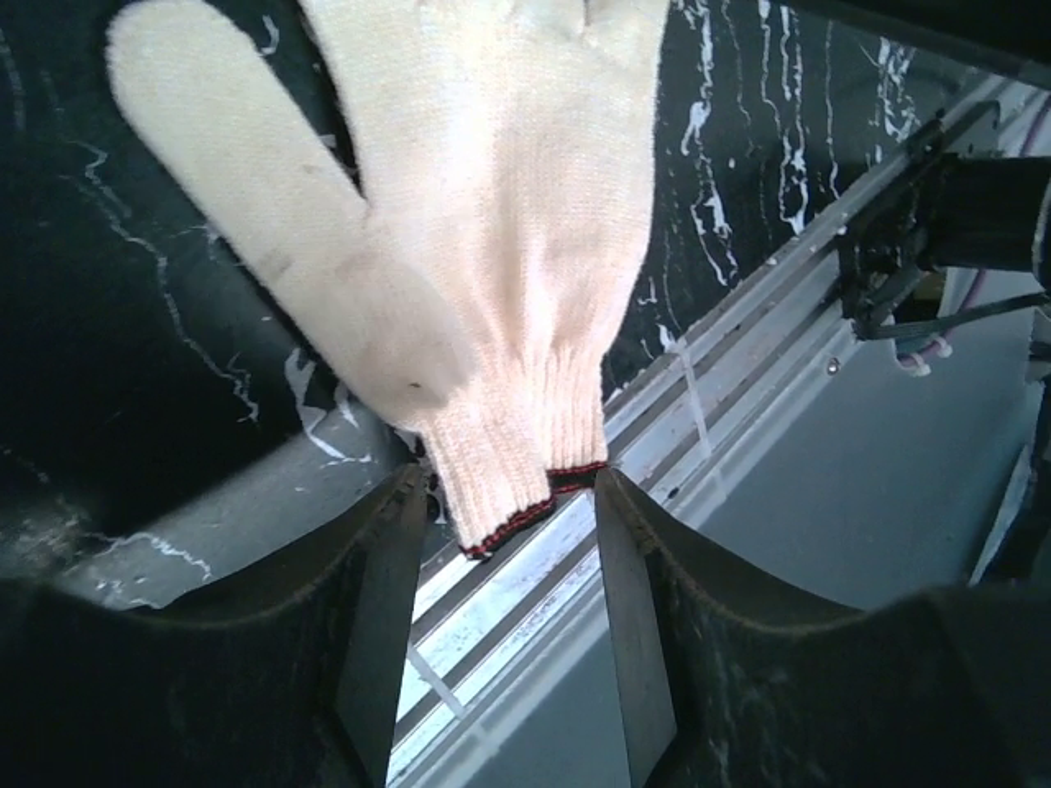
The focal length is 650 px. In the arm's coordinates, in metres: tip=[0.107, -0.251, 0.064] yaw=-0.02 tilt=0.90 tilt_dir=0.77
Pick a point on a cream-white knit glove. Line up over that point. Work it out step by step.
Cream-white knit glove: at (523, 99)
Going straight down, the gripper lands at: (424, 441)
Error right in the image: about 0.038 m
Error up in the image: about 0.090 m
Image right, in the arm's axes = (cos(yaw), sin(yaw)) = (cos(-0.02), sin(-0.02)) = (1.000, -0.020)
Image up, in the arm's axes = (-sin(yaw), cos(yaw)) = (0.020, 1.000)
Move = error right * image right + error up * image up = 0.038 * (1.000, -0.020) + 0.090 * (0.020, 1.000) = (0.040, 0.089) m
Target = tip + move = (0.107, -0.251) + (0.040, 0.089) = (0.147, -0.162) m
Distance to move = sqrt(0.040^2 + 0.089^2) = 0.098 m
Lined up already (within 0.02 m)? 0.098 >= 0.02, so no
